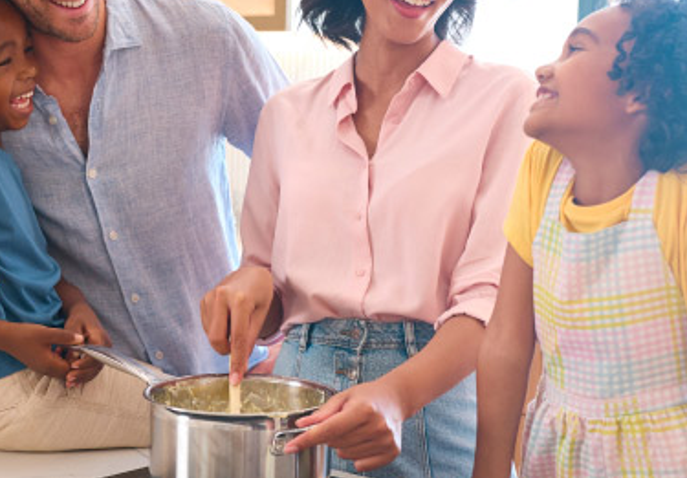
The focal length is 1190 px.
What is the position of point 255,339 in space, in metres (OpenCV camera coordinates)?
(-0.11, 0.12, 1.48)

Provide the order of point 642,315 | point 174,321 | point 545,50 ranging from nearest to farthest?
point 642,315 → point 174,321 → point 545,50

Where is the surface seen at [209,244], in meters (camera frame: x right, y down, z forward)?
(-0.20, 0.01, 1.79)

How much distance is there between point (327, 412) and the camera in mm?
1128

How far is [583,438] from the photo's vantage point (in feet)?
4.31

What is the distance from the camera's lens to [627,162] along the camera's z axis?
131cm

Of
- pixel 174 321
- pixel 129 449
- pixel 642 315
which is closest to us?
pixel 642 315

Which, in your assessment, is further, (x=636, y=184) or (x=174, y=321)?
(x=174, y=321)

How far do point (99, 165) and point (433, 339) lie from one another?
559 mm

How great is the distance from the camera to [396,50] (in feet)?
5.19

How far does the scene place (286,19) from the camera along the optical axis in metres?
3.66

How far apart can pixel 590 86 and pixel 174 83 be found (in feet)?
2.27

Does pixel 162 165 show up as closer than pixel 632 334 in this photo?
No

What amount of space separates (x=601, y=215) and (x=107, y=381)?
2.04 feet

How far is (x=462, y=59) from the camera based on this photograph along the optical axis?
156 cm

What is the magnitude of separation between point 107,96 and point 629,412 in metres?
0.86

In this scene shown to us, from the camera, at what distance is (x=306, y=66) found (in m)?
3.49

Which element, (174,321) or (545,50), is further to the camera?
(545,50)

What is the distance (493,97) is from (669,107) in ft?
1.06

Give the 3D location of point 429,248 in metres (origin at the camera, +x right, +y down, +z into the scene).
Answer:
(0.11, 0.01, 1.48)

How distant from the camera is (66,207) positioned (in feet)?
5.46

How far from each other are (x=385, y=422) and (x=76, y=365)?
0.45m

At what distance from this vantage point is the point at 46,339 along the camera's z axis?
1.44 m
